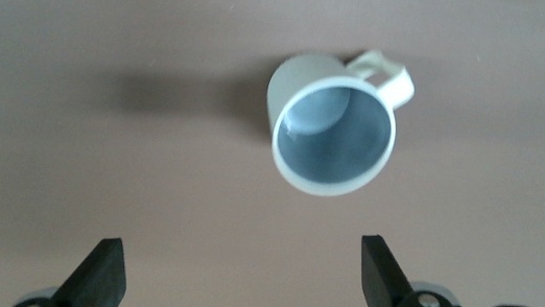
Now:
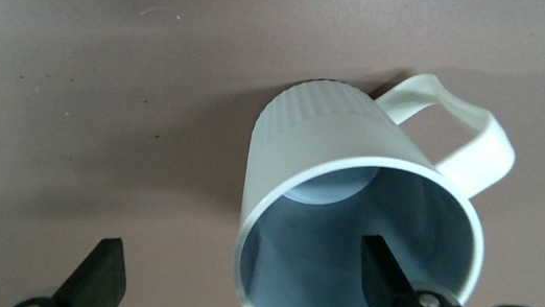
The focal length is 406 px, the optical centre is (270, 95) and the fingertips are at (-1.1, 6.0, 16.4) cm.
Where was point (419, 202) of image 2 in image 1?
[365, 114]
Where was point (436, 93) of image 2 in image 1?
[381, 62]
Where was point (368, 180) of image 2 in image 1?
[341, 112]
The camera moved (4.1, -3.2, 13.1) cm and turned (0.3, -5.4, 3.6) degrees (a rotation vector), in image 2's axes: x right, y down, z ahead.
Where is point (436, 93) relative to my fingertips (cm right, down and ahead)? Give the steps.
Match in image 1: (381, 62)
Lens distortion: small
Without the rotation = (381, 62) rotated by (-0.3, 5.4, -3.6) degrees = (421, 55)
Disparity in y = 55 − 93 = -38 px
Pixels from centre = 55 − 95 = -40 px
Depth = (focal length × move down − pixels from centre × move ahead) ÷ disparity = (406 × (-3.2) − (-40) × 13.1) ÷ (-38) = (-1299.2 − (-524)) ÷ (-38) = -775.2 ÷ (-38) = 20.4 cm
Right of the camera = (x − centre x) × depth ÷ focal length = (436 − 270) × 20.4 ÷ 406 = 8.3 cm
Down from the camera = (y − centre y) × depth ÷ focal length = (93 − 95) × 20.4 ÷ 406 = -0.1 cm
From the fingertips = (right, down, depth) − fingertips = (8.3, -0.1, 20.4) − (-1.1, 6.0, 16.4) = (9.4, -6.1, 4.0) cm
Between the fingers? no
